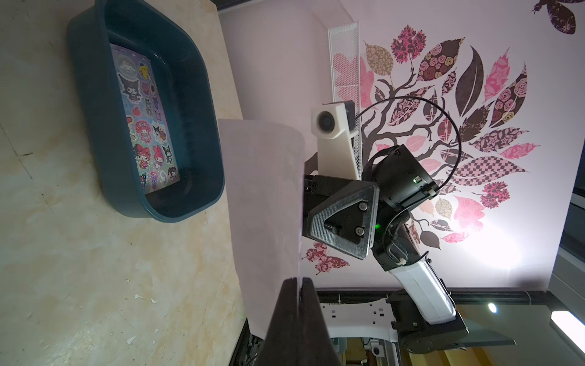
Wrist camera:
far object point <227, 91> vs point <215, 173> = point <227, 91>
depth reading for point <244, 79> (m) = 0.651
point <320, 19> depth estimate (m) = 0.574
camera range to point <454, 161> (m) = 0.640
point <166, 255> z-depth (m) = 0.303
